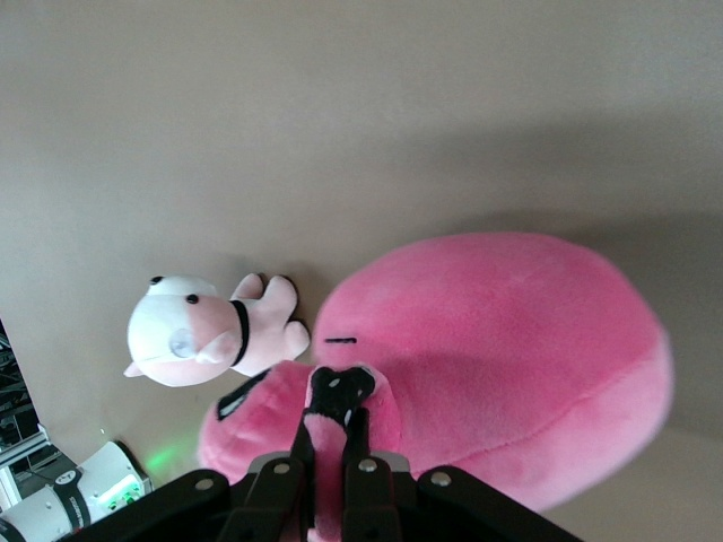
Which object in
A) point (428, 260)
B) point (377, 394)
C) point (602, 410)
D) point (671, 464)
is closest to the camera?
point (377, 394)

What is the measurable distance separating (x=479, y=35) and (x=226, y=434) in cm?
30.6

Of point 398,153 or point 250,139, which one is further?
point 250,139

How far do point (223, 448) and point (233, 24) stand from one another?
430mm

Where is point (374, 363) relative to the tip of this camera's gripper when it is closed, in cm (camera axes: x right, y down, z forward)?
(1.5, -2.4, 1.1)

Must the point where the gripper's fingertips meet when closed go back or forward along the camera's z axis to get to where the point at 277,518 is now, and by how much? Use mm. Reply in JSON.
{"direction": "back", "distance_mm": 74}

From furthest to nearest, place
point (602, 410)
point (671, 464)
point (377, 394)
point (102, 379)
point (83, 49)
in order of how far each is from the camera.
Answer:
point (102, 379)
point (83, 49)
point (671, 464)
point (602, 410)
point (377, 394)

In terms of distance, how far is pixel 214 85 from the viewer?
0.487 meters

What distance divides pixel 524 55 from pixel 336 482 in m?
0.299

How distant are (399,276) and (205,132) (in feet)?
1.347

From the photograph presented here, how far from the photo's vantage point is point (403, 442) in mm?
156

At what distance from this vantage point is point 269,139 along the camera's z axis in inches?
18.21

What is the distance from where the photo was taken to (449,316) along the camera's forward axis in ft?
0.601

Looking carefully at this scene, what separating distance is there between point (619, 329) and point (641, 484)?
0.791 feet

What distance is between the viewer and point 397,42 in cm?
34.9

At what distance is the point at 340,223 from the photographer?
440mm

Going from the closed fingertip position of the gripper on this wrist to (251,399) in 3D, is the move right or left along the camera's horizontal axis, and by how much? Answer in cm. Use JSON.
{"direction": "left", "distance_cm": 3.6}

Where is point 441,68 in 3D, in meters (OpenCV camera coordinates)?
(0.059, -0.158, 0.336)

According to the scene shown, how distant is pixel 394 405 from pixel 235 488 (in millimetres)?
60

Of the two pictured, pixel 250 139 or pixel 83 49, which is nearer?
pixel 250 139

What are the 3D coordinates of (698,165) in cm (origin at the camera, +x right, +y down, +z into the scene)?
(20.4, -6.5, 26.4)

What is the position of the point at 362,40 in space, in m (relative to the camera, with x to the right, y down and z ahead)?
(-0.002, -0.196, 0.366)

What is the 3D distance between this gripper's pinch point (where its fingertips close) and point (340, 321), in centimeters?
5.2

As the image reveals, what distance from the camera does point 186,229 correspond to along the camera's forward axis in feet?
1.981

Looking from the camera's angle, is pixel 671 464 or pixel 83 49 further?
pixel 83 49

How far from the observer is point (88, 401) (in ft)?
3.619

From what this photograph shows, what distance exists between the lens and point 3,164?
0.944 metres
